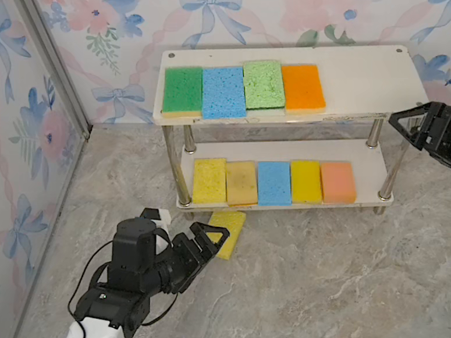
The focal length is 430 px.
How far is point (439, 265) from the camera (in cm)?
96.7
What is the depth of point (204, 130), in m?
1.23
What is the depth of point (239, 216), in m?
1.03
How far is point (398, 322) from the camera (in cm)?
88.8
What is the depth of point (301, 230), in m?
1.02
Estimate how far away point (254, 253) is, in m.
0.99
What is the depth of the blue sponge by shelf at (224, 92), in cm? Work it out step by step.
Endpoints: (202, 93), (245, 90)
Real size ~ 7.7 cm
Size in the image = sqrt((245 - 202)**2 + (93 - 90)**2) = 43 px
Distance from the camera = focal length * real size / size in the image = 430 * 7.7 / 43 = 77.0 cm
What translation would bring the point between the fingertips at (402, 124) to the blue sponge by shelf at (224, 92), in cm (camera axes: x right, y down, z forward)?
-28.4, -7.1, 11.8
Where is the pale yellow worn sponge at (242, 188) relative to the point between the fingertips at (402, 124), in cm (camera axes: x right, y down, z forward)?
-26.4, 10.9, 32.8
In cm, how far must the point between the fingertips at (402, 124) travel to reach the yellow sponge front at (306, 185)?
37.2
